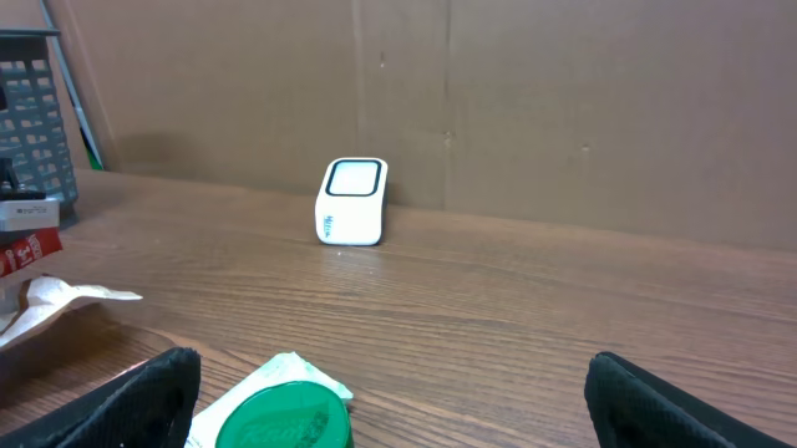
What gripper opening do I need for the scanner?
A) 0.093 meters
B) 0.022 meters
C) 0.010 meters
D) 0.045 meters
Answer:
A
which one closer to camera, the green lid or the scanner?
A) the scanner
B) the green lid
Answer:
B
